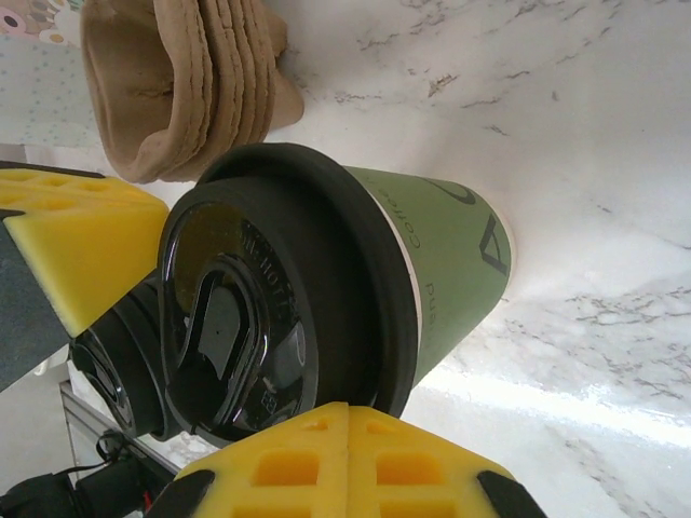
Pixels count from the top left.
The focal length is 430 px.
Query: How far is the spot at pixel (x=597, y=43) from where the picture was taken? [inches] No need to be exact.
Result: I'd say 6 inches.
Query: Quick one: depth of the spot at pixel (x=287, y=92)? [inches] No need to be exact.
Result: It's 9 inches away.
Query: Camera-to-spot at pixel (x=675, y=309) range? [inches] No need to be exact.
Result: I'd estimate 6 inches.
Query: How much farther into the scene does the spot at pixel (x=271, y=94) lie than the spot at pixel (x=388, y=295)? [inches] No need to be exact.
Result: Roughly 4 inches.
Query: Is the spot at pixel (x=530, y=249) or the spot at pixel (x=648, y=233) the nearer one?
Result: The spot at pixel (x=648, y=233) is nearer the lens.
